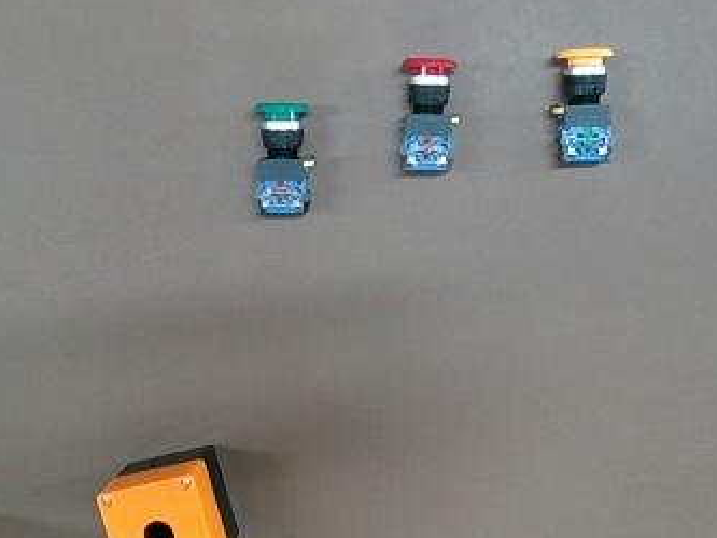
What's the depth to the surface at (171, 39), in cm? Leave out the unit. 60.4
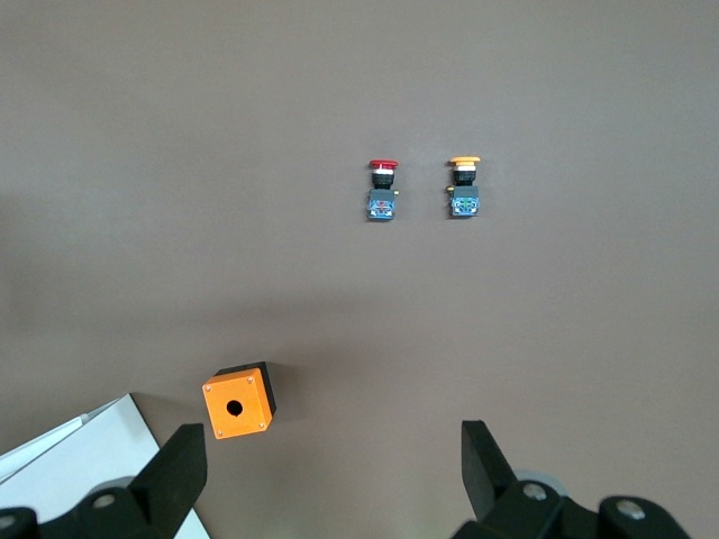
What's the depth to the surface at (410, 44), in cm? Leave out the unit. 57.1
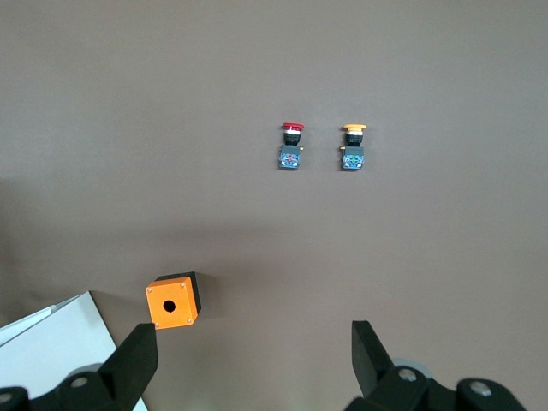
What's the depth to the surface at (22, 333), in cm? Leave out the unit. 46.0
